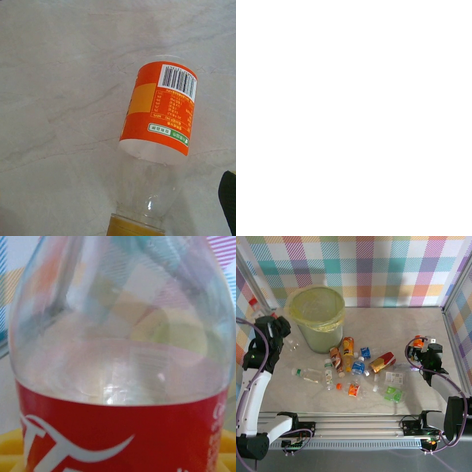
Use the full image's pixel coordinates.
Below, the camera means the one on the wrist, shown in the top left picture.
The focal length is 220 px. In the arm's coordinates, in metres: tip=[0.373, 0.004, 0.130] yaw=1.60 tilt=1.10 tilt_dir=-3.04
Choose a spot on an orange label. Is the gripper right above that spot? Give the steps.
Orange label: pixel (160, 110)
Going straight down, the gripper lands at: (123, 216)
Error right in the picture ~ 0.034 m
Error up in the picture ~ 0.071 m
Picture right, in the arm's axes = (cos(yaw), sin(yaw)) = (cos(1.60), sin(1.60)) = (-0.029, 1.000)
Picture up, in the arm's axes = (-sin(yaw), cos(yaw)) = (-1.000, -0.029)
Move = error right * picture right + error up * picture up = 0.034 * (-0.029, 1.000) + 0.071 * (-1.000, -0.029) = (-0.072, 0.032) m
Target = tip + move = (0.373, 0.004) + (-0.072, 0.032) = (0.301, 0.036) m
Distance to move = sqrt((-0.072)**2 + 0.032**2) = 0.079 m
Lined up (within 0.02 m)? 0.079 >= 0.02, so no
